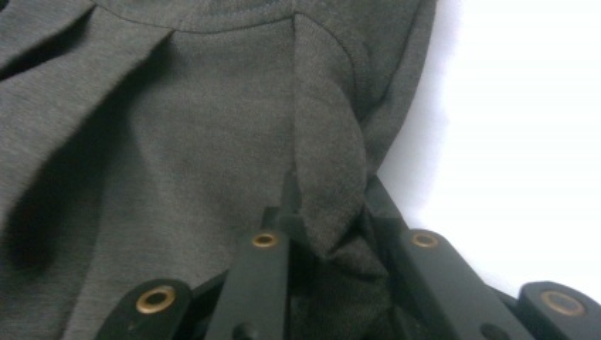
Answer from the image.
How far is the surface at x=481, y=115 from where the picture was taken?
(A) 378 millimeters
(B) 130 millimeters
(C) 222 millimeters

B

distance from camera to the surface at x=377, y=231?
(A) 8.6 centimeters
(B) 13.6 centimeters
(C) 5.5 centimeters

A

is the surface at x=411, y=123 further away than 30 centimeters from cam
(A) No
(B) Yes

A

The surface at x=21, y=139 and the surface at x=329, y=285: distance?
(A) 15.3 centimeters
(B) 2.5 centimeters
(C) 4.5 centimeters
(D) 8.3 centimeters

A

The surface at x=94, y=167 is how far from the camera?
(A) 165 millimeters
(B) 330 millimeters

A

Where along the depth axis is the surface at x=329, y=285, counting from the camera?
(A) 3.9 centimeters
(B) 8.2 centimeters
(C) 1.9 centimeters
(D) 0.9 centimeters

B

